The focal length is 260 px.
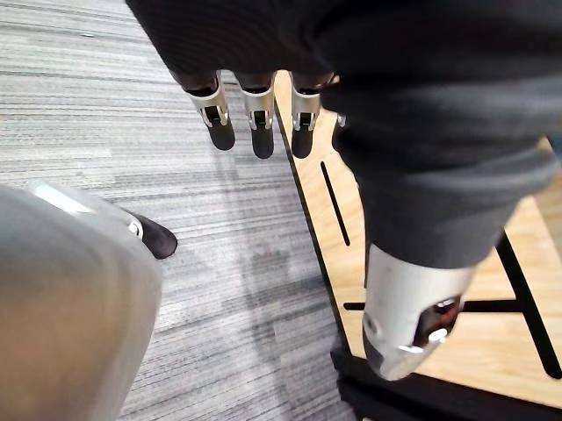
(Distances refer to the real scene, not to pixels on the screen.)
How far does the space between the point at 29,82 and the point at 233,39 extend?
2.628 ft

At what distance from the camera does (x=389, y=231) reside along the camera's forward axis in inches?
2.76

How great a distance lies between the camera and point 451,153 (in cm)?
5.3

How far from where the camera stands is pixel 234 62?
8.5 centimetres

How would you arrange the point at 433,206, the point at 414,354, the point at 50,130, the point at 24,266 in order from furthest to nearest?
the point at 50,130 > the point at 24,266 > the point at 414,354 > the point at 433,206

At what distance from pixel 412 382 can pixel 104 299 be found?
499 millimetres

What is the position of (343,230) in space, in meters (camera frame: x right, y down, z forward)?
(0.118, 0.026, 0.566)

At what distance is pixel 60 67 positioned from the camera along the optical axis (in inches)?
24.46

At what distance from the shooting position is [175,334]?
53.9 cm

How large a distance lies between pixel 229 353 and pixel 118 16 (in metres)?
0.92

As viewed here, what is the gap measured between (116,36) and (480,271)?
3.144ft

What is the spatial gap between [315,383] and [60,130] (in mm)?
806

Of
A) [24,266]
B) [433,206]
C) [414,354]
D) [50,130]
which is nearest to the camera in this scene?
[433,206]

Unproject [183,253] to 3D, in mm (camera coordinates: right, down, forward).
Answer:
(-233, 78, 593)

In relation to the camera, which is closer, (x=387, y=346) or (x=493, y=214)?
(x=493, y=214)

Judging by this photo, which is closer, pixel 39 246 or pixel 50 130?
pixel 39 246

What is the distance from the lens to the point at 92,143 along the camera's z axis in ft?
1.96

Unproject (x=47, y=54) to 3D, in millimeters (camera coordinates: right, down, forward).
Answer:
(-567, -384, 620)

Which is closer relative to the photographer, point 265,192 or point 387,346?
point 387,346

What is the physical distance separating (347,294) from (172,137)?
56.8 centimetres

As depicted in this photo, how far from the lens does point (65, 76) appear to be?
621mm

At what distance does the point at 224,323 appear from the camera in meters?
0.58

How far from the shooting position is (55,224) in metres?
0.17
